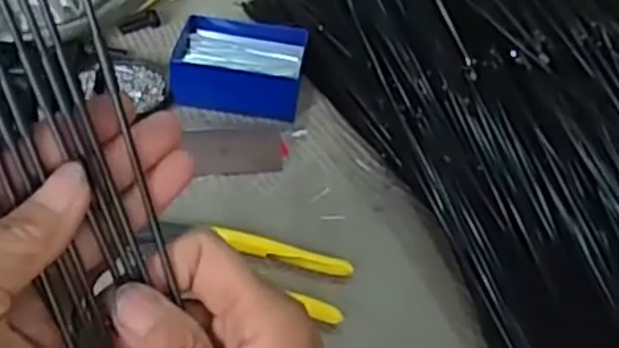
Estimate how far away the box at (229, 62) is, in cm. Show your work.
Edge pixels: (170, 56), (301, 77)
Physical size: about 11.5 cm
Size in pixels = sqrt((301 - 170)^2 + (77 - 56)^2) = 133 px
Focal length: about 740 px
Distance = focal length * physical size / size in pixels = 740 * 11.5 / 133 = 64.0 cm
